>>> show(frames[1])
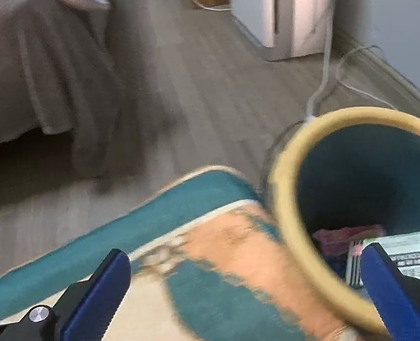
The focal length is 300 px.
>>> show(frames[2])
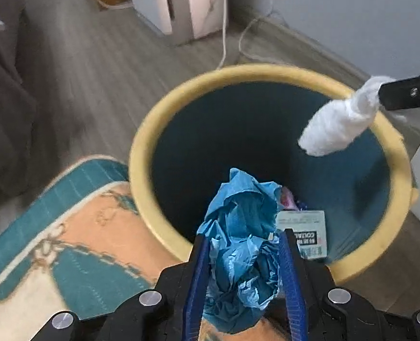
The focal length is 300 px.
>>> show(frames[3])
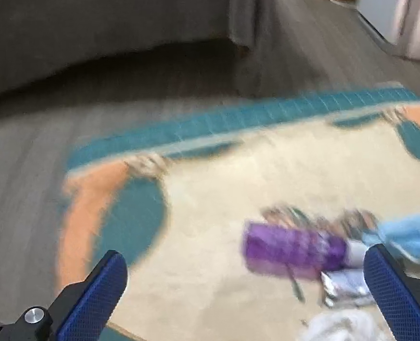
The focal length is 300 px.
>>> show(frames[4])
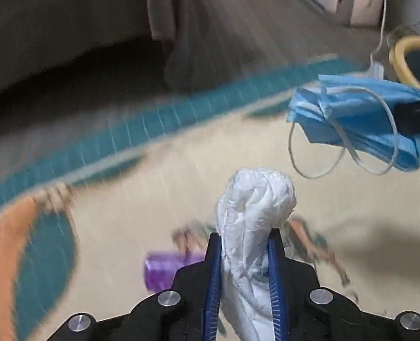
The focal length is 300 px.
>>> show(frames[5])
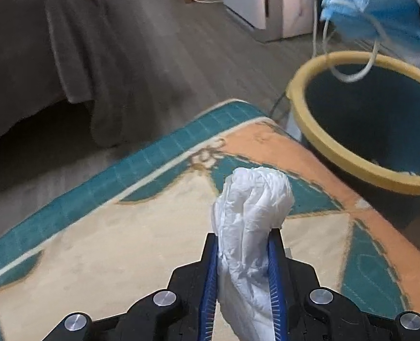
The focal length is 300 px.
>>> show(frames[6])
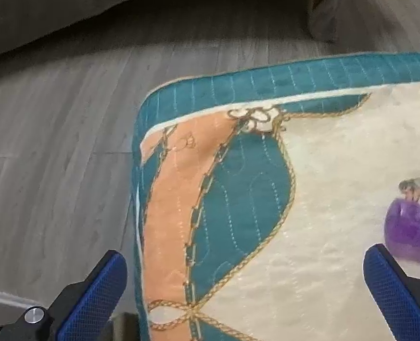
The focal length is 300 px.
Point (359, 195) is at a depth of 0.21 m.
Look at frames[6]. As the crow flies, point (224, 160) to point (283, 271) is 0.10 m.
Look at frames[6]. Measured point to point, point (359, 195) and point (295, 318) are 0.11 m apart.
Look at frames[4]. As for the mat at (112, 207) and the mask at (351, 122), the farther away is the mat.
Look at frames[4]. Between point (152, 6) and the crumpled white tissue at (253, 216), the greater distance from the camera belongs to point (152, 6).
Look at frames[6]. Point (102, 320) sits 0.09 m from the camera.
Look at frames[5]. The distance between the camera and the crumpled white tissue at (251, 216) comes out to 0.11 m.
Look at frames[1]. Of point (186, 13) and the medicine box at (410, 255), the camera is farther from point (186, 13).
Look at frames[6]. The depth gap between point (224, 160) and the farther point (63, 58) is 0.54 m.
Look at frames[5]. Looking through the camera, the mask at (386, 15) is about 0.12 m away.
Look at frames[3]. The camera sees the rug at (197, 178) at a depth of 0.31 m.
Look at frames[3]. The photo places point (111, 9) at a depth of 0.65 m.
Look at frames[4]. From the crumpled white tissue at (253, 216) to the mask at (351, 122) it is 0.09 m.
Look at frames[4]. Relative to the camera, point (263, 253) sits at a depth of 0.10 m.
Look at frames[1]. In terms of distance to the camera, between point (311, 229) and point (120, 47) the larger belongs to point (120, 47).
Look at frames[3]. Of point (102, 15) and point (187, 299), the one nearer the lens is point (187, 299).
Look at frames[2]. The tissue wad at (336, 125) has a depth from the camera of 0.21 m.
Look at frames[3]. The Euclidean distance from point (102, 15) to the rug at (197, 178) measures 0.61 m.
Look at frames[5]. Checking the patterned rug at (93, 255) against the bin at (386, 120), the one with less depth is the patterned rug.
